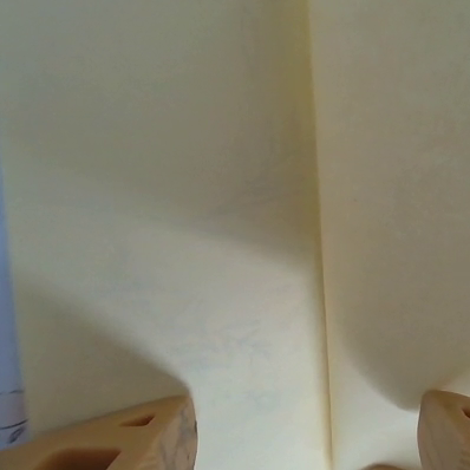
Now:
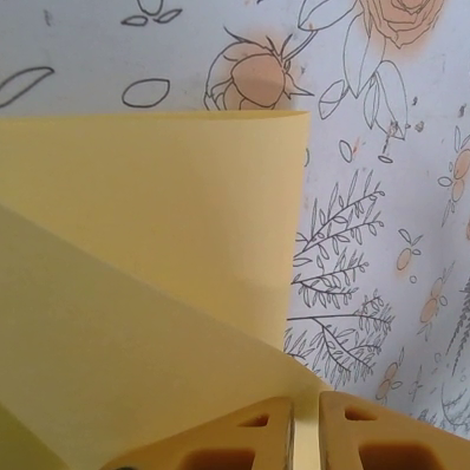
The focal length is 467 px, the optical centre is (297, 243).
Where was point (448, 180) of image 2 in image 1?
out of view
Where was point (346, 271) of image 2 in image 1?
out of view
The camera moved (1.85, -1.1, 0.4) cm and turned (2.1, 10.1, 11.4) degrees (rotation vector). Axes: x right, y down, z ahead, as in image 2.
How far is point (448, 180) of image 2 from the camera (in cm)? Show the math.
Match in image 1: out of view, so can't triangulate
Estimated depth ≈ 16.4 cm
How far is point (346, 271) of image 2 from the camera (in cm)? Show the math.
Match in image 1: out of view, so can't triangulate
Estimated depth ≈ 13.4 cm
